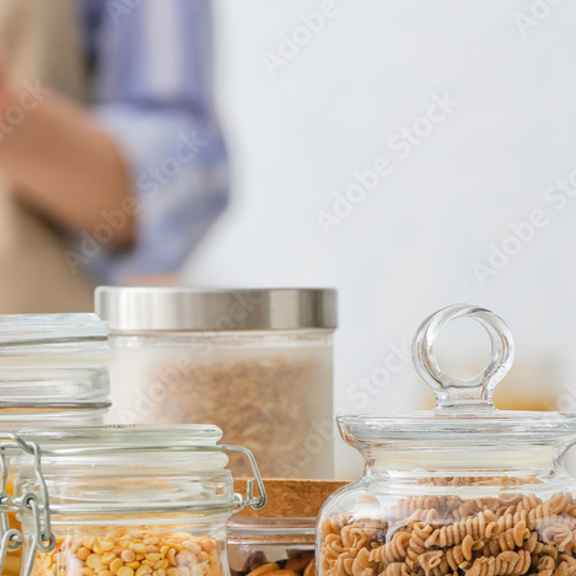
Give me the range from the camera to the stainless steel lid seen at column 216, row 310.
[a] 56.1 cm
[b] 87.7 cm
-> [b] 87.7 cm
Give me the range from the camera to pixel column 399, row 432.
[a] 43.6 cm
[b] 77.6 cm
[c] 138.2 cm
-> [b] 77.6 cm
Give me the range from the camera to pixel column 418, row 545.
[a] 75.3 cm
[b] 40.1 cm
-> [a] 75.3 cm
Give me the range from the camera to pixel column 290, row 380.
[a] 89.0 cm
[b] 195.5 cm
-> [a] 89.0 cm
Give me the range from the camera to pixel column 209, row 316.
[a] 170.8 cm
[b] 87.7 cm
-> [b] 87.7 cm
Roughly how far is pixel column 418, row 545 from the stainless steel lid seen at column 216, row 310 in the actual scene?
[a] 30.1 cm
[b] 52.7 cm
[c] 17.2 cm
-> [c] 17.2 cm
